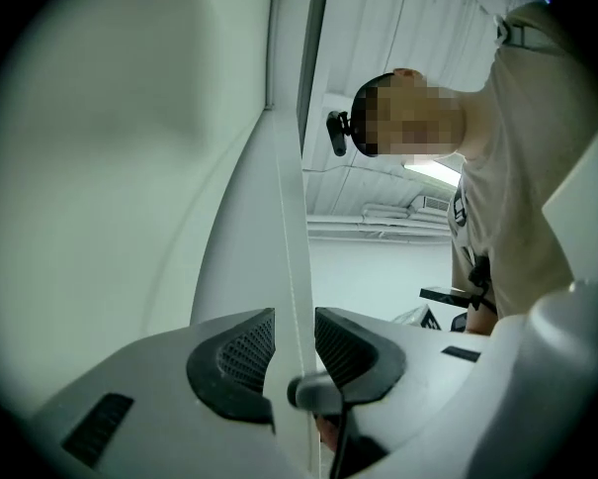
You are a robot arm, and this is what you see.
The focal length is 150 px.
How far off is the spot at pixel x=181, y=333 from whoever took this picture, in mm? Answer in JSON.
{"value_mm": 60}

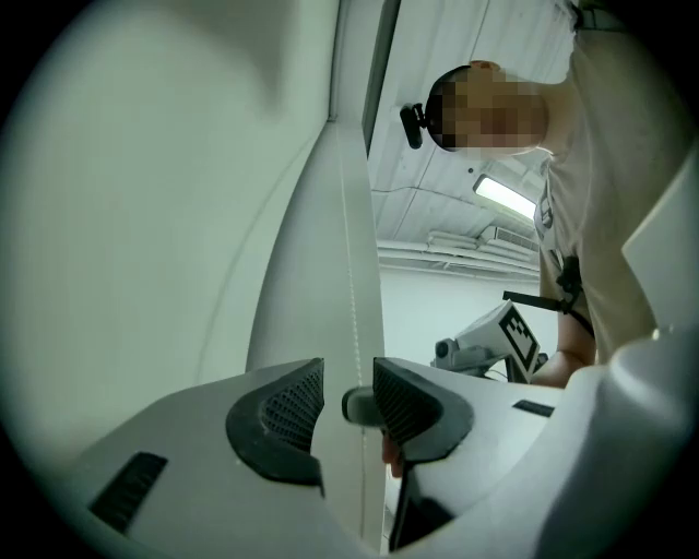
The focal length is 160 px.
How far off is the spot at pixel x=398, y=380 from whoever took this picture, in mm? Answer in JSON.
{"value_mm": 79}

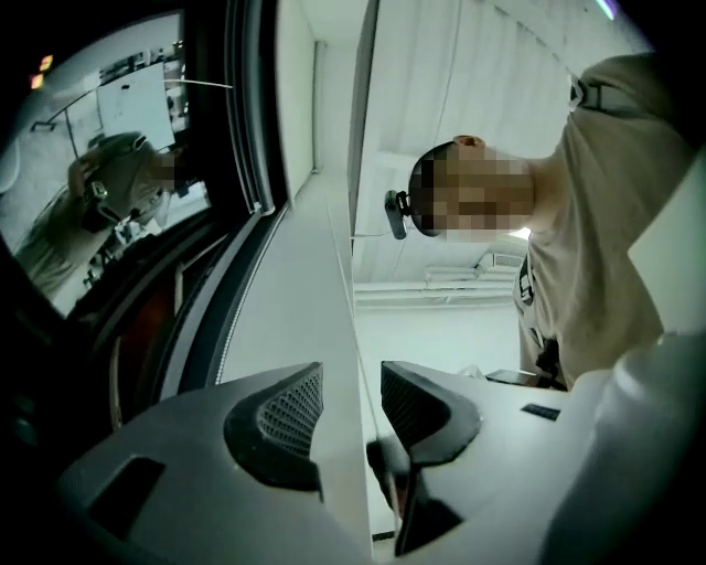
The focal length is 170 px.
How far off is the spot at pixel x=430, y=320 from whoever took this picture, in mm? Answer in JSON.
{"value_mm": 2110}

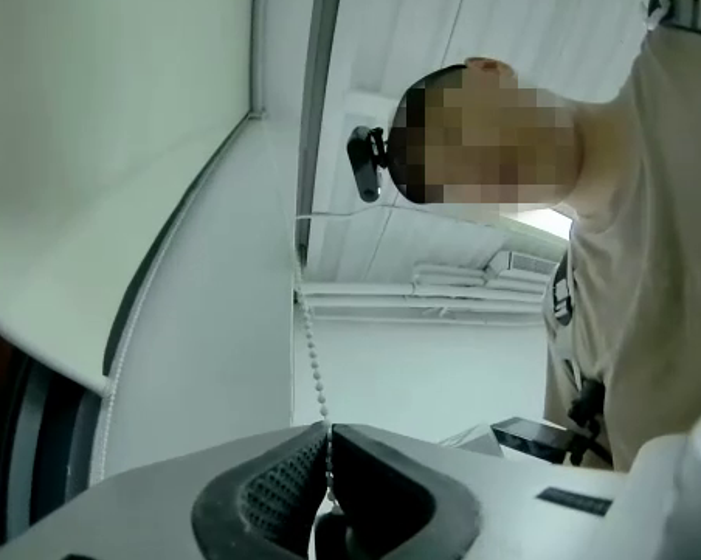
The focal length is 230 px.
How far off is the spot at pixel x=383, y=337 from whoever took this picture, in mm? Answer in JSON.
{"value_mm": 2169}

